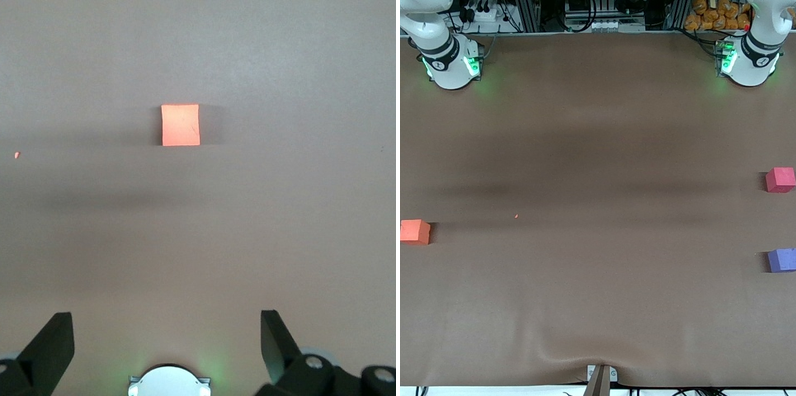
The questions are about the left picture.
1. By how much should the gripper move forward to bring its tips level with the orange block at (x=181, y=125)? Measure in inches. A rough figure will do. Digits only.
14
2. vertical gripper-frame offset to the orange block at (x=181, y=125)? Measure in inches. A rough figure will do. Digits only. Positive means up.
+5
